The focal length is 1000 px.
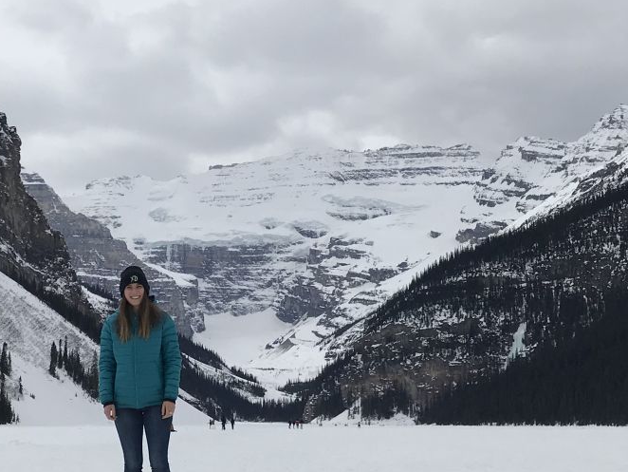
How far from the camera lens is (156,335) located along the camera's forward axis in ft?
38.1

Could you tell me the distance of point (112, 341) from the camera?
455 inches

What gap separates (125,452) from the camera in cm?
1179

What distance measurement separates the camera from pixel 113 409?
11746mm
